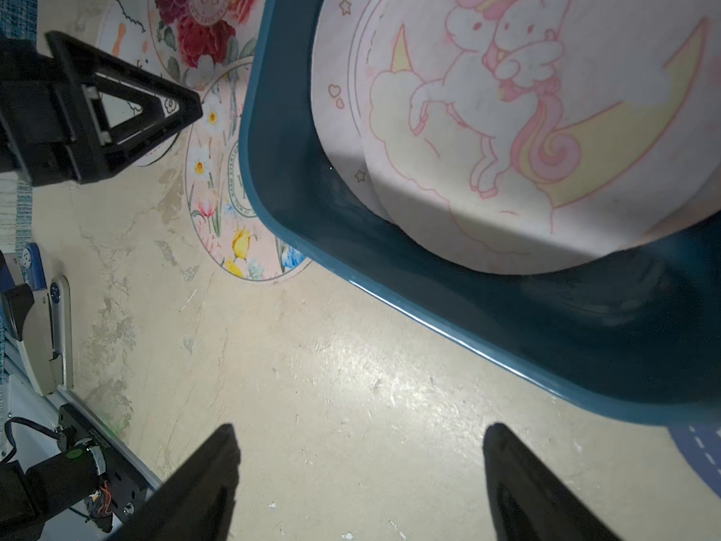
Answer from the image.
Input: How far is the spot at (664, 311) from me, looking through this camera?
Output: I'd say 15.3 centimetres.
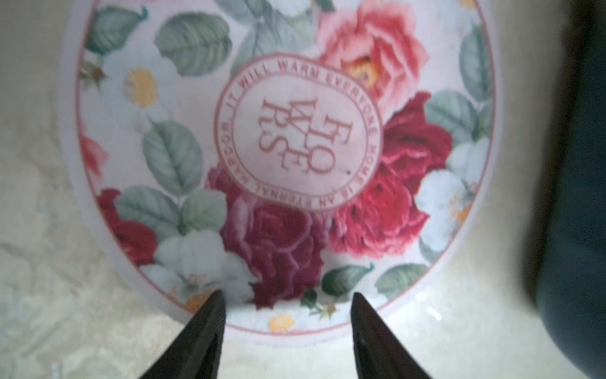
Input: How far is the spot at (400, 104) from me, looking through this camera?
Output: I'd say 8.9 centimetres.
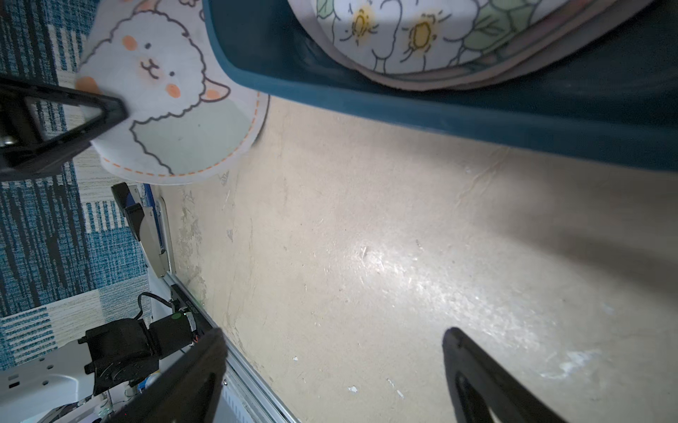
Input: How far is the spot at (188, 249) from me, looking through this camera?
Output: I'd say 44.2 centimetres.
